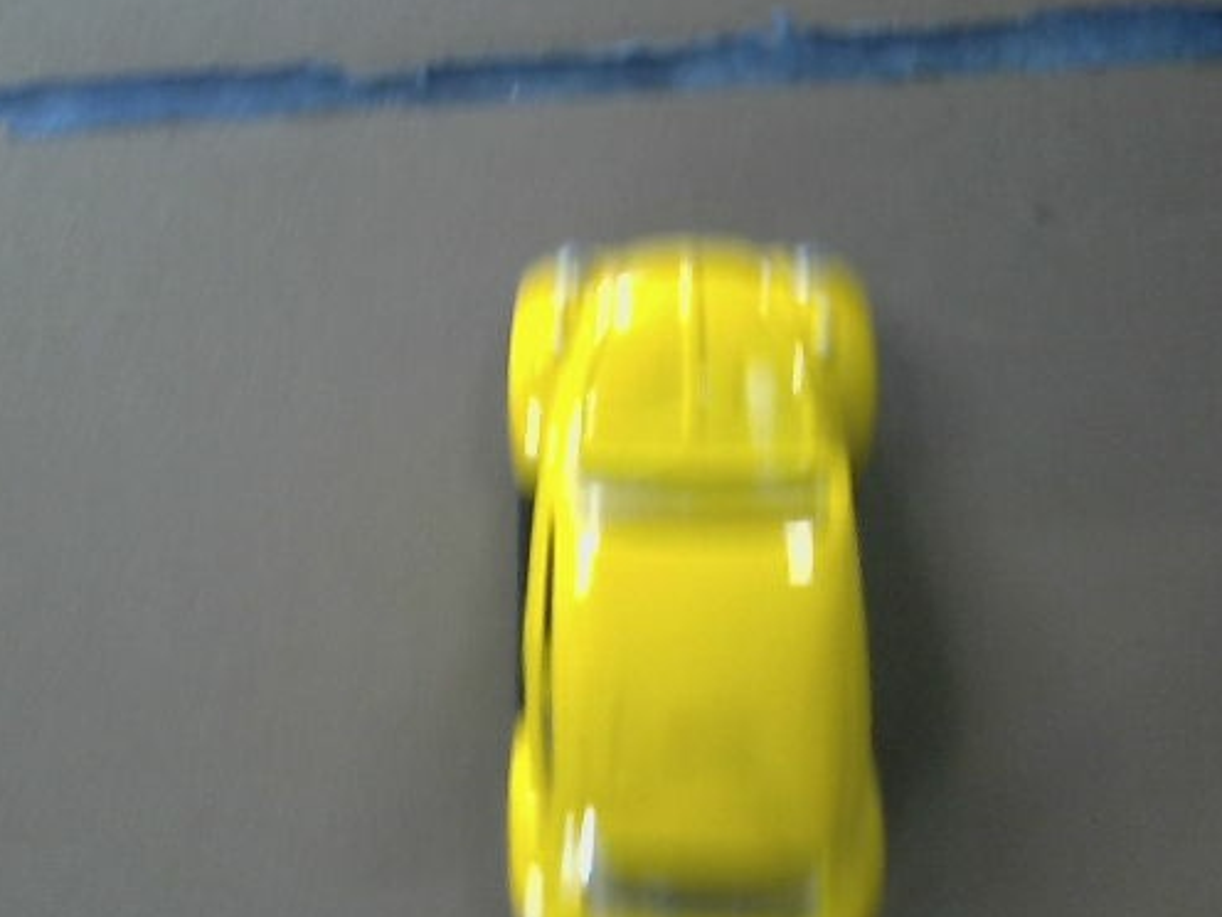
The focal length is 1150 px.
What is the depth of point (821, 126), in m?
0.173
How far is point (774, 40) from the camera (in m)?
0.175
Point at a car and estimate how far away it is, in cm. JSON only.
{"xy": [695, 819], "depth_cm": 13.0}
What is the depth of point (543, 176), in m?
0.176
